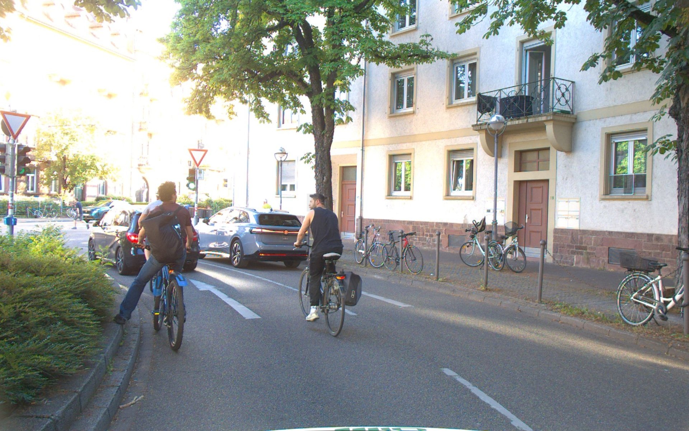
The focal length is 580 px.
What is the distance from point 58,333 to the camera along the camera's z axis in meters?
4.53

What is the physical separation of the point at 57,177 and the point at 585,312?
1888 inches

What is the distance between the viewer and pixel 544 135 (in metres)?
17.0

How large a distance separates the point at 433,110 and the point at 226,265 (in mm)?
9665

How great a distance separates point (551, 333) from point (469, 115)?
41.9 ft

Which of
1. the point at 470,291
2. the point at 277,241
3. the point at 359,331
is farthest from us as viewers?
the point at 277,241

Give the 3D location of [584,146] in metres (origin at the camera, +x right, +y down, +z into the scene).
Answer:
(6.36, -1.70, 15.72)

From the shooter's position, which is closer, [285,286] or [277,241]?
[285,286]

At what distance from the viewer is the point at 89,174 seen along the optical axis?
47993 millimetres

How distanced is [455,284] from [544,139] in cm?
686

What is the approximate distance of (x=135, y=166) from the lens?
62080mm

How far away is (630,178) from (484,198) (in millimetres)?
5071

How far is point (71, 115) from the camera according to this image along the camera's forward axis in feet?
161

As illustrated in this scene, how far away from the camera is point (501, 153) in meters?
18.3

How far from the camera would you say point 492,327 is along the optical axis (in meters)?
8.04

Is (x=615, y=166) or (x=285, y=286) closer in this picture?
(x=285, y=286)

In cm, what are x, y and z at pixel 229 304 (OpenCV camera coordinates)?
(-196, 144, 944)

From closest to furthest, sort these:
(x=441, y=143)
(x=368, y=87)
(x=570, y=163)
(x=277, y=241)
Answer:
1. (x=277, y=241)
2. (x=570, y=163)
3. (x=441, y=143)
4. (x=368, y=87)

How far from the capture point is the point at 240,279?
12.5 m

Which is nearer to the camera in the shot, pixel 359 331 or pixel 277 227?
pixel 359 331

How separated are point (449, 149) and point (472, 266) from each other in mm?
6102

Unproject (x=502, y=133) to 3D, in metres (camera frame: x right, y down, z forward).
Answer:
(4.79, -2.34, 18.21)

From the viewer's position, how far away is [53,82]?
50.9 m
